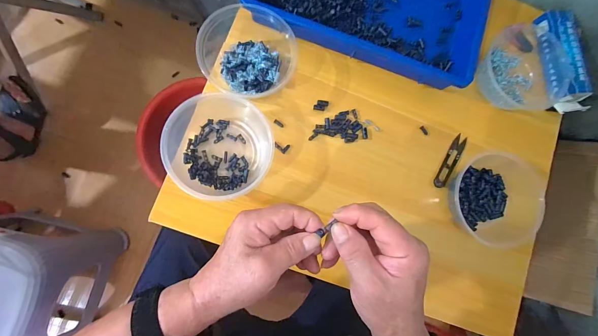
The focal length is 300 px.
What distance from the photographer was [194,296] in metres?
0.245

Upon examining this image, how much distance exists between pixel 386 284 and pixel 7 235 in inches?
30.65

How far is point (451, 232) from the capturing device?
0.483 meters

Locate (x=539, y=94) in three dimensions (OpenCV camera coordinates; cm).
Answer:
(41.4, -12.7, 51.2)

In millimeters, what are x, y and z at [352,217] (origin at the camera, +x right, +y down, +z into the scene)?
(45, 43, 248)

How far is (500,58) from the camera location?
51.0 centimetres

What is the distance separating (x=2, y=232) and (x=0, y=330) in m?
0.192

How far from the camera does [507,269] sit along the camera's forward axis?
46.2cm

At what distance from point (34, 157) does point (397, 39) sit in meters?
1.075

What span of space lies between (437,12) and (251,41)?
32.6 centimetres

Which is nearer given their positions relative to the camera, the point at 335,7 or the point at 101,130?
the point at 335,7

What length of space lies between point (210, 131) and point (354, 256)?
30.1cm

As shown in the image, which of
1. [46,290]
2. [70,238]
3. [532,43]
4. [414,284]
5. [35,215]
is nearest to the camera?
[414,284]

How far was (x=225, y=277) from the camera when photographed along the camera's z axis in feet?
0.788

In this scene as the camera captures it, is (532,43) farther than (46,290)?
No

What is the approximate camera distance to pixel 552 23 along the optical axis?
509mm

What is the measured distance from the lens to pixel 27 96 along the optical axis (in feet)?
2.628

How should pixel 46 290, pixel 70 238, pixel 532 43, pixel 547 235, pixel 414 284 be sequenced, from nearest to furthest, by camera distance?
pixel 414 284 < pixel 532 43 < pixel 46 290 < pixel 70 238 < pixel 547 235

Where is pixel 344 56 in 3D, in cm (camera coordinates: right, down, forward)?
(7.5, -18.3, 49.3)

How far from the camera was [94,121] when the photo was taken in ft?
3.016

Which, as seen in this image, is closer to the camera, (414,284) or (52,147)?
(414,284)

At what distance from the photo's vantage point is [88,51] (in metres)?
0.974

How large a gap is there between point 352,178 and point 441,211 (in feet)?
0.519
